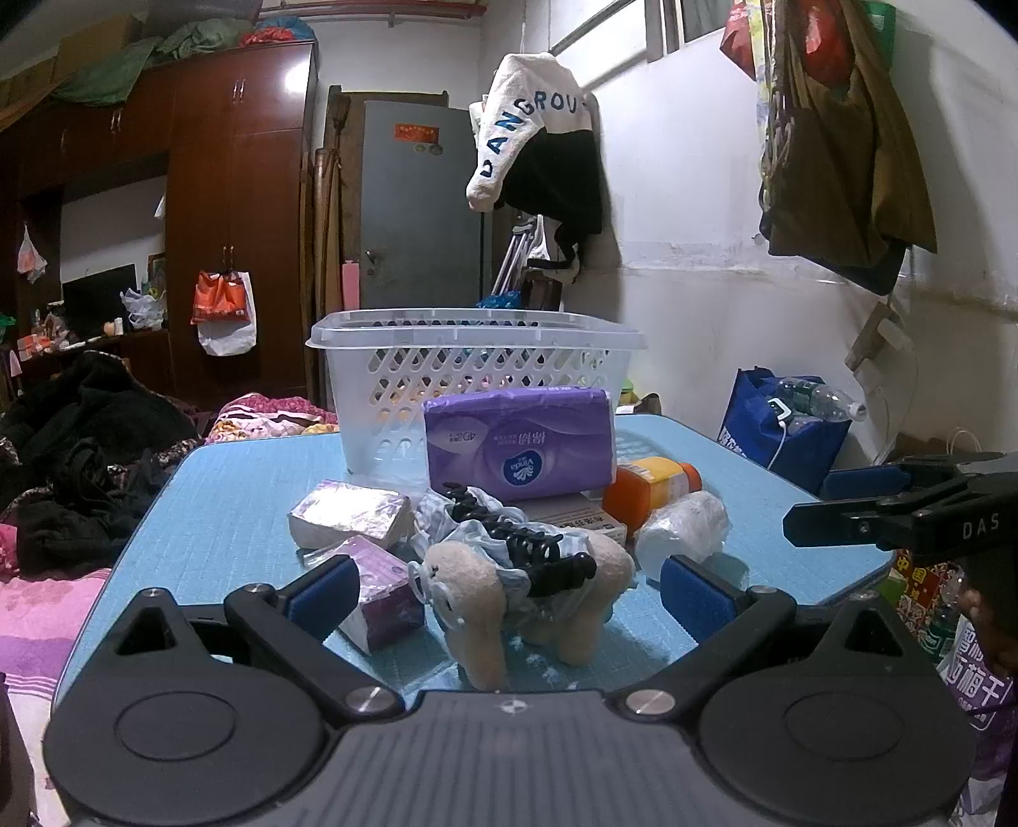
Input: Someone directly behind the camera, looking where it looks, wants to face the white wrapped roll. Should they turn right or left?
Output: right
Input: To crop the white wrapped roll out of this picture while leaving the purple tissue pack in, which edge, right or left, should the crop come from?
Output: right
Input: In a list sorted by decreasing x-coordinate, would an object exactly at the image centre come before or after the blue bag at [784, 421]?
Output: after
